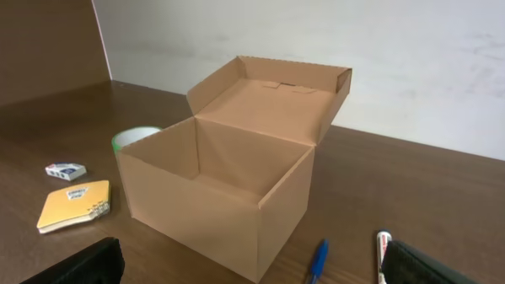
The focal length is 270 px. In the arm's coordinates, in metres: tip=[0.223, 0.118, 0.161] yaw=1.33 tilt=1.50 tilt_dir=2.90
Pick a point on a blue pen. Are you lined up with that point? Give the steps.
Blue pen: pixel (317, 266)
Spot straight below the gripper: below the picture
Offset right in the picture ≈ 0.066 m
Offset up in the picture ≈ 0.129 m
Picture right, in the arm's axes = (cos(yaw), sin(yaw)) = (cos(1.33), sin(1.33)) = (0.238, 0.971)
Picture up, in the arm's axes = (-sin(yaw), cos(yaw)) = (-0.971, 0.238)
Move = offset right × picture right + offset up × picture up = 0.066 × (0.238, 0.971) + 0.129 × (-0.971, 0.238) = (-0.110, 0.095) m
New position = tip + move = (0.223, 0.118) + (-0.110, 0.095) = (0.113, 0.213) m
Length of the move = √((-0.110)² + 0.095²) = 0.145 m
Lined up (within 0.02 m)? 0.145 ≥ 0.02, so no
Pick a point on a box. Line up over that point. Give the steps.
Box: pixel (216, 173)
Spot straight below the gripper: below the picture
Offset right in the picture ≈ -0.062 m
Offset up in the picture ≈ 0.301 m
Picture right, in the arm's axes = (cos(yaw), sin(yaw)) = (cos(1.33), sin(1.33)) = (0.238, 0.971)
Picture up, in the arm's axes = (-sin(yaw), cos(yaw)) = (-0.971, 0.238)
Move = offset right × picture right + offset up × picture up = -0.062 × (0.238, 0.971) + 0.301 × (-0.971, 0.238) = (-0.307, 0.011) m
New position = tip + move = (0.223, 0.118) + (-0.307, 0.011) = (-0.084, 0.129) m
Length of the move = √((-0.307)² + 0.011²) = 0.307 m
Lined up already (within 0.02 m)? 0.307 ≥ 0.02, so no
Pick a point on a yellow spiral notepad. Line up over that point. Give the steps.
Yellow spiral notepad: pixel (77, 203)
Spot straight below the gripper: below the picture
Offset right in the picture ≈ -0.238 m
Offset up in the picture ≈ 0.219 m
Picture right, in the arm's axes = (cos(yaw), sin(yaw)) = (cos(1.33), sin(1.33)) = (0.238, 0.971)
Picture up, in the arm's axes = (-sin(yaw), cos(yaw)) = (-0.971, 0.238)
Move = offset right × picture right + offset up × picture up = -0.238 × (0.238, 0.971) + 0.219 × (-0.971, 0.238) = (-0.269, -0.179) m
New position = tip + move = (0.223, 0.118) + (-0.269, -0.179) = (-0.046, -0.061) m
Length of the move = √((-0.269)² + (-0.179)²) = 0.323 m
Lined up already (within 0.02 m)? 0.323 ≥ 0.02, so no
